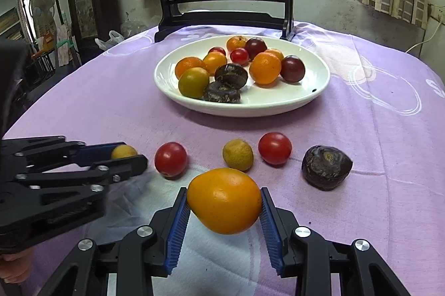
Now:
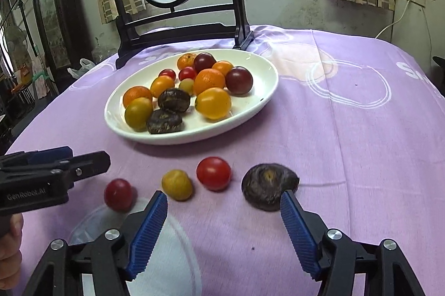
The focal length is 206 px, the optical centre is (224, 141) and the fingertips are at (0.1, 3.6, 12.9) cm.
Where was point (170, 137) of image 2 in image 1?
[230, 108]
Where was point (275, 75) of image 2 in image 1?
[326, 69]
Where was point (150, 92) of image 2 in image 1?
[204, 64]
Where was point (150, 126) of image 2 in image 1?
[209, 95]
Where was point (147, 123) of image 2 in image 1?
[205, 92]
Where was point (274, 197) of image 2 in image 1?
[333, 176]
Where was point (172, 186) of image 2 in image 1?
[237, 154]
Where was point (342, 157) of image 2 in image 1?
[382, 153]
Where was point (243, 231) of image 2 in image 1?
[301, 206]
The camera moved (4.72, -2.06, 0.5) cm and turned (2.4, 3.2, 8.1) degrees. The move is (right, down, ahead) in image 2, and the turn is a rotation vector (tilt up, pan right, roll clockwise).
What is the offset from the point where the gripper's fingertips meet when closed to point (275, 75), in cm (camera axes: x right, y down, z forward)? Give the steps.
Match in image 1: (326, 69)
Lens distortion: too large to triangulate
Depth ≈ 26.3 cm
Right of the camera ≈ 6.9 cm
Down from the camera ≈ -9.0 cm
Offset = (right, down, depth) − fingertips = (6.9, -9.0, 26.3) − (0.1, 3.6, 12.9) = (6.8, -12.6, 13.4) cm
Between the fingers? no
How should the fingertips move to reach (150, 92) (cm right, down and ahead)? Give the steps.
Match in image 1: (204, 64)
Lens distortion: too large to triangulate
Depth ≈ 26.8 cm
Right of the camera ≈ -10.3 cm
Down from the camera ≈ -6.9 cm
Offset = (right, down, depth) − fingertips = (-10.3, -6.9, 26.8) − (0.1, 3.6, 12.9) = (-10.4, -10.5, 13.9) cm
Between the fingers? no
